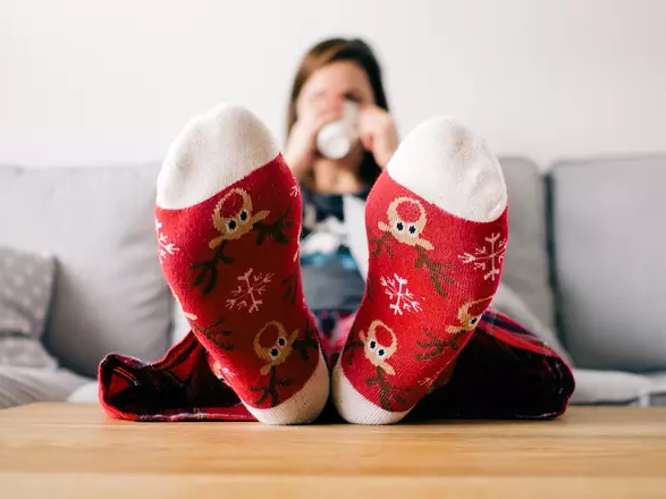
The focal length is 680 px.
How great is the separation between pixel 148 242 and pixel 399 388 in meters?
0.78

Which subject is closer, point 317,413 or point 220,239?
point 220,239

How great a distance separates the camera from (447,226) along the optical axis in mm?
481

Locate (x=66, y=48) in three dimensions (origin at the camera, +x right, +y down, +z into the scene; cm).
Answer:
(-59, -44, 149)

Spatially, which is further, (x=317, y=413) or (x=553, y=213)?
(x=553, y=213)

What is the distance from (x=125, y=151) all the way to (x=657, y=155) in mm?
1085

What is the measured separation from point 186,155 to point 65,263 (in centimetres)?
75

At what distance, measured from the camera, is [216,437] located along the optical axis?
1.55ft

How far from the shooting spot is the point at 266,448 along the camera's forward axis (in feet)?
1.36

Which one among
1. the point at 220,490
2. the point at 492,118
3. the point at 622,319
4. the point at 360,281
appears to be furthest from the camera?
the point at 492,118

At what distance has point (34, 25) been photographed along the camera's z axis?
1.50 metres

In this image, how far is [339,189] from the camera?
1.15 m

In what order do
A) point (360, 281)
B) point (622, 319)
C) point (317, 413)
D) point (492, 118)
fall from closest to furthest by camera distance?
point (317, 413), point (360, 281), point (622, 319), point (492, 118)

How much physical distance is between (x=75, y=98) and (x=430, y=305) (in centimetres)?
123

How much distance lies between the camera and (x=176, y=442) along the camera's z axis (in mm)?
445

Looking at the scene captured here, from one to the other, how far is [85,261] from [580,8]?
1.15 m

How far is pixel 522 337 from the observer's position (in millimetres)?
624

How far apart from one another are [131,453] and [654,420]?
1.43 ft

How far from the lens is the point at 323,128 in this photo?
1.05 m

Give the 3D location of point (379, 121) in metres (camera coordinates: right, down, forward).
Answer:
(0.07, -0.20, 1.03)

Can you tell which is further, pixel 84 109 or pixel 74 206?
pixel 84 109

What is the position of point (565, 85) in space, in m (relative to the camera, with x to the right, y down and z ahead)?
(0.51, -0.36, 1.47)

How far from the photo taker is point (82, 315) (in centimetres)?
113
